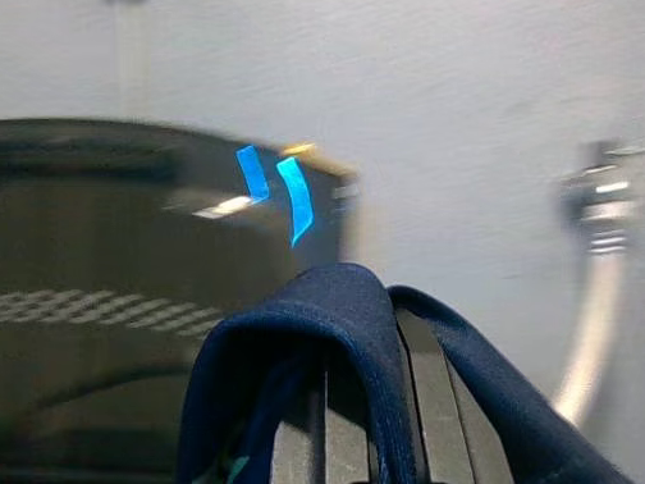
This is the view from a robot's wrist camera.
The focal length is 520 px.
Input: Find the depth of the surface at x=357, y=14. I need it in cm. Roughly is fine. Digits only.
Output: 56
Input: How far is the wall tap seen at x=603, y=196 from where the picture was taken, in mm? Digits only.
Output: 528
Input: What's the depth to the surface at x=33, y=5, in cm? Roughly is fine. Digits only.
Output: 58
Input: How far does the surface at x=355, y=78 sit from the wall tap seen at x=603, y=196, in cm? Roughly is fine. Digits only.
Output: 28
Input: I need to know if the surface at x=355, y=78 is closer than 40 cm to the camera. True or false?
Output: False
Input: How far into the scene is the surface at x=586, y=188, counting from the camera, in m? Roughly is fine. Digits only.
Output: 0.53
